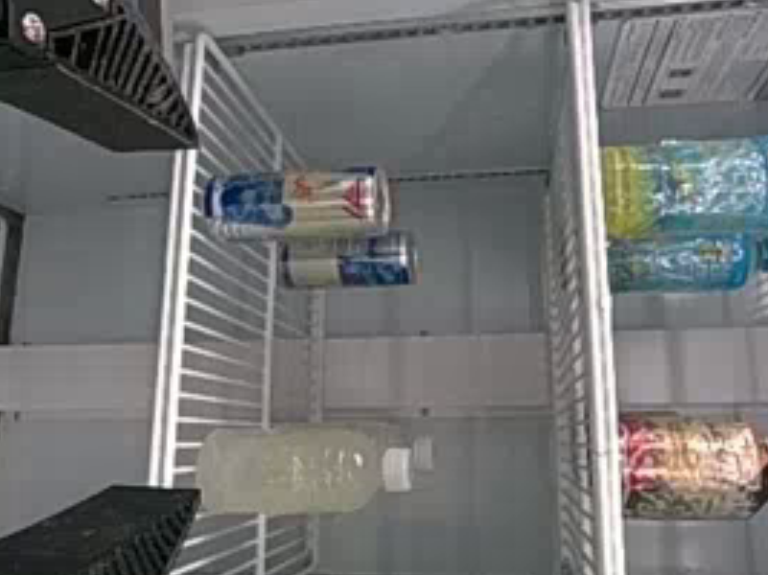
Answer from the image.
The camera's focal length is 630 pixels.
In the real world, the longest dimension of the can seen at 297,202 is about 13.9 centimeters.
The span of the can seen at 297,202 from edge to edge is 4.6 centimeters.
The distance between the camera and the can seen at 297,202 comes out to 45.3 centimeters.
